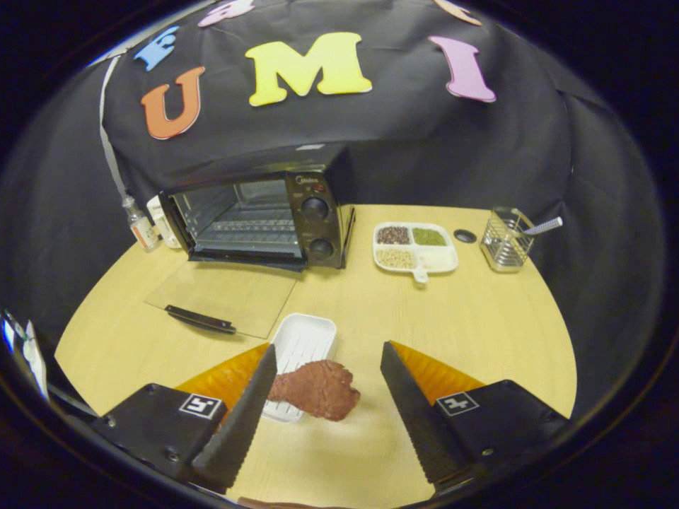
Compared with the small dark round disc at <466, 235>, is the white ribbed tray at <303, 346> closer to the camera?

Yes

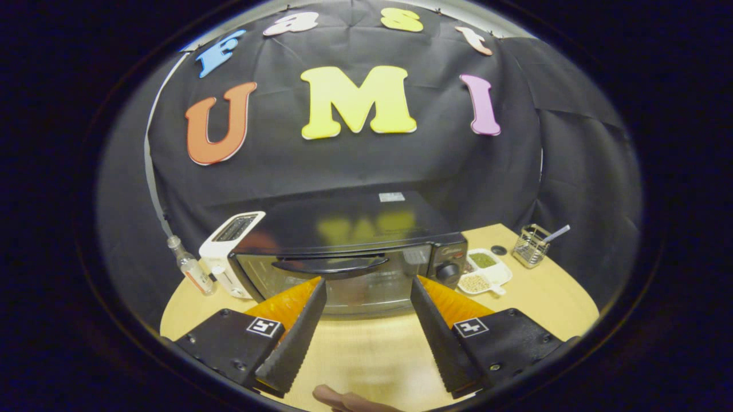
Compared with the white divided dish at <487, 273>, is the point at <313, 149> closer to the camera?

No

